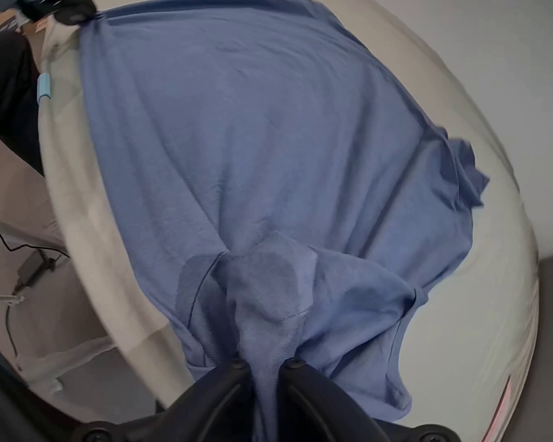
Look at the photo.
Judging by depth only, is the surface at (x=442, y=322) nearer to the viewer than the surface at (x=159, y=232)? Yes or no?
no
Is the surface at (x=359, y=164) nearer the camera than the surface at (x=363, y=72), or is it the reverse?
the surface at (x=359, y=164)
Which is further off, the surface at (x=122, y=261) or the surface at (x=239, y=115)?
the surface at (x=239, y=115)
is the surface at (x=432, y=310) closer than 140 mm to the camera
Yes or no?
no
